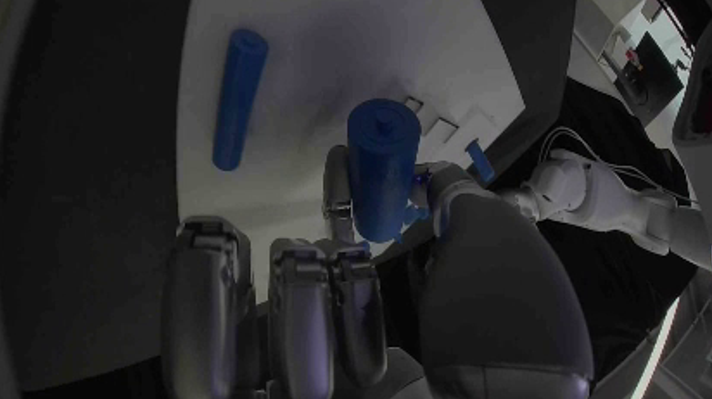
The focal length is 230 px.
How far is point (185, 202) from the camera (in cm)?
10.2
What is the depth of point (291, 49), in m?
0.083
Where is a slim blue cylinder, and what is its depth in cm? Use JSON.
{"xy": [247, 50], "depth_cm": 6.1}
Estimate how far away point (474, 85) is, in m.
0.185
